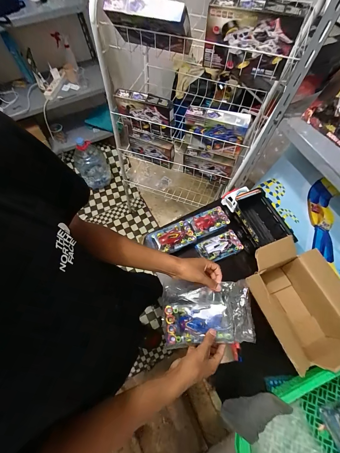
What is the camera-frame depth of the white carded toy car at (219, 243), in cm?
86.8
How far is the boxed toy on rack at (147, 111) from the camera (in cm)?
89.6
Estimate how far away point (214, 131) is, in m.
0.804
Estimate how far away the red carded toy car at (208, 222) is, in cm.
92.7
